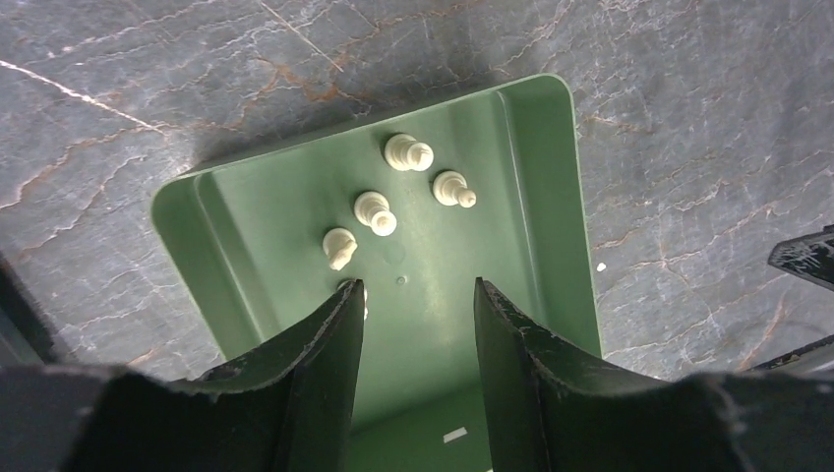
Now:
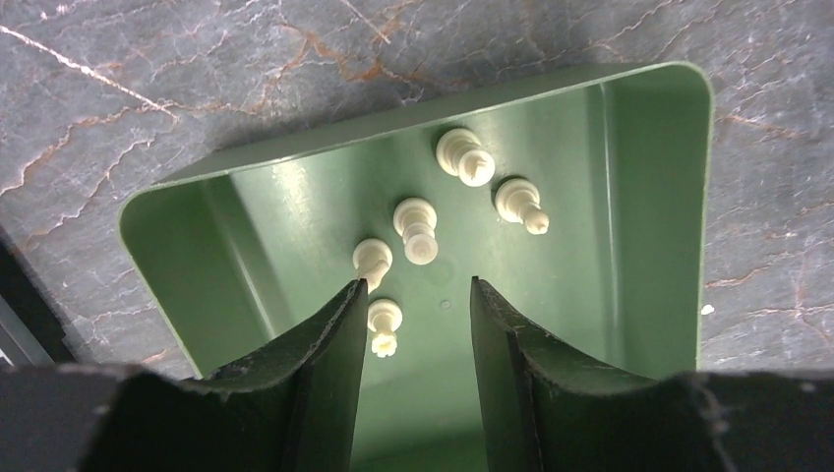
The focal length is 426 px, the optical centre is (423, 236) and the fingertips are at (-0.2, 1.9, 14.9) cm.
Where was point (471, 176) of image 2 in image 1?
[417, 162]
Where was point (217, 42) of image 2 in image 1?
[204, 73]
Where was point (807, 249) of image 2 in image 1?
[661, 213]
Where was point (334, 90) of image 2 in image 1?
[301, 109]
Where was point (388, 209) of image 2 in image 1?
[349, 202]
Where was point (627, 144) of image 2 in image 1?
[524, 140]
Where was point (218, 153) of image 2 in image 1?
[206, 163]
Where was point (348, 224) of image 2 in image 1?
[317, 217]
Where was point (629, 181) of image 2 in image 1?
[530, 168]
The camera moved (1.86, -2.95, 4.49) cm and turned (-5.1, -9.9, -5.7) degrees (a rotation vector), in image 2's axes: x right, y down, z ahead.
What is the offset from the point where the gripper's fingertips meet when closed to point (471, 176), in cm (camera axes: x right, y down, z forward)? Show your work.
Same point in image 1: (417, 162)
Lens distortion: small
Without the rotation = (417, 162) rotated by (5.1, 9.9, 5.7) degrees = (501, 124)
Parallax in y = 124 - 176 = -52 px
Pixels from centre = 124 - 236 = -112 px
Depth = (focal length * move down - pixels from centre * move ahead) / parallax = (426 * (-2.95) - (-112) * 4.49) / (-52) = (-1256.7 - (-502.88)) / (-52) = -753.82 / (-52) = 14.5 cm
Right of the camera = (x - centre x) * depth / focal length = (471 - 423) * 14.5 / 426 = 1.6 cm
Down from the camera = (y - centre y) * depth / focal length = (176 - 236) * 14.5 / 426 = -2.0 cm
From the fingertips = (right, down, depth) - fingertips = (1.6, -2.0, 14.5) - (-0.2, 1.9, 14.9) = (1.8, -3.9, -0.4) cm
Is that point where the fingertips would close? no
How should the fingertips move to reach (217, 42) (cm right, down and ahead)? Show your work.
Same point in image 1: (204, 73)
Lens distortion: small
Without the rotation = (204, 73) rotated by (5.1, 9.9, 5.7) degrees = (302, 24)
Parallax in x = 302 - 217 = 85 px
Pixels from centre = 302 - 423 = -121 px
Depth = (focal length * move right - pixels from centre * move ahead) / parallax = (426 * 1.86 - (-121) * 4.49) / 85 = (792.36 - (-543.29)) / 85 = 1335.65 / 85 = 15.7 cm
Right of the camera = (x - centre x) * depth / focal length = (217 - 423) * 15.7 / 426 = -7.6 cm
Down from the camera = (y - centre y) * depth / focal length = (42 - 236) * 15.7 / 426 = -7.1 cm
From the fingertips = (right, down, depth) - fingertips = (-7.6, -7.1, 15.7) - (-0.2, 1.9, 14.9) = (-7.4, -9.0, 0.8) cm
Is that point where the fingertips would close? no
